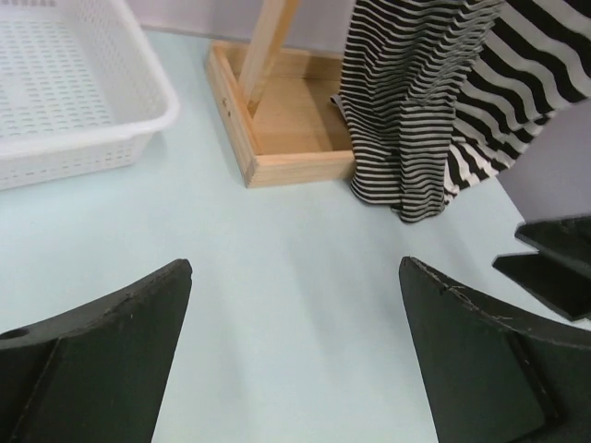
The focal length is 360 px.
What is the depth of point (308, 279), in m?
0.448
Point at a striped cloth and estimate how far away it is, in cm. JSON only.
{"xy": [446, 97], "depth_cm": 46.1}
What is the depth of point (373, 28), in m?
0.453
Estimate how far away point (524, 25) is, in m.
0.516
